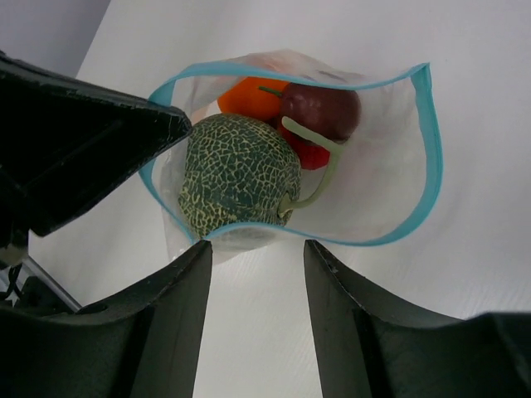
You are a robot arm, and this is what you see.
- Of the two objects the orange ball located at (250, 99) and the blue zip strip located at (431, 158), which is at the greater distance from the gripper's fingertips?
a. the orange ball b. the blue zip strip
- b
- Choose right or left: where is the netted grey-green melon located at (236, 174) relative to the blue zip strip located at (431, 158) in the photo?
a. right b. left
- b
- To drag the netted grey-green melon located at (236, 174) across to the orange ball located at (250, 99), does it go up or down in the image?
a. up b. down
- a
